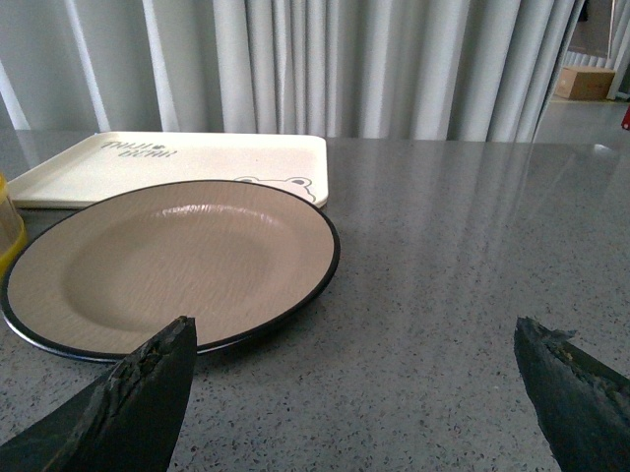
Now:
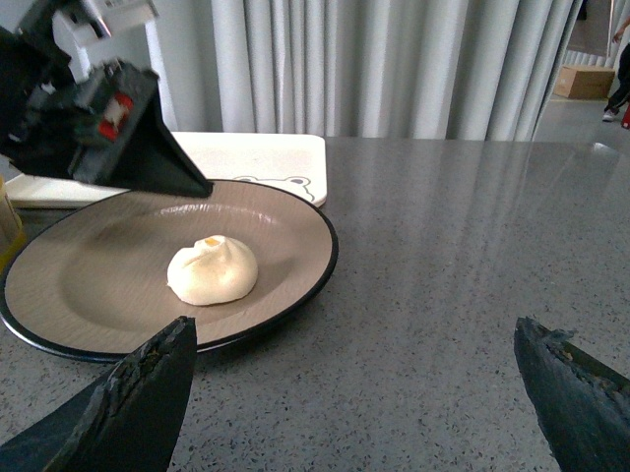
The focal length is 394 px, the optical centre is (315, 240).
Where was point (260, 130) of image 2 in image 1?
[261, 130]
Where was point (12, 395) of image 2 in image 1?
[14, 395]
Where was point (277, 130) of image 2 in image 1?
[278, 130]
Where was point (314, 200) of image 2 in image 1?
[315, 200]
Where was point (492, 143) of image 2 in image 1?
[493, 144]
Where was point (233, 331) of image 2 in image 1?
[236, 332]
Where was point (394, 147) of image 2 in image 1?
[395, 149]
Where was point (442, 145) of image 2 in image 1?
[443, 146]
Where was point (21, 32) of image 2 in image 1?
moved
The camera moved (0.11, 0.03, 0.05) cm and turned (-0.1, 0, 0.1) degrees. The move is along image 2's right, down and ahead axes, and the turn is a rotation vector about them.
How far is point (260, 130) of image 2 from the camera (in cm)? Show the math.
In image 1: (261, 130)
Lens distortion: small
With the camera's turn undone = (261, 130) rotated by (0.1, 0, -0.1) degrees = (261, 129)
Disparity in x = 261 − 260 = 1 px, too small to triangulate
Estimated depth ≈ 70.6 cm
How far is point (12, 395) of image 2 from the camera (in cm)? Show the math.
In image 1: (14, 395)
Lens distortion: small
With the camera's turn undone = (14, 395) rotated by (0.1, 0, -0.1) degrees = (14, 395)
Disparity in x = 14 − 12 = 2 px, too small to triangulate
Estimated depth ≈ 22.6 cm
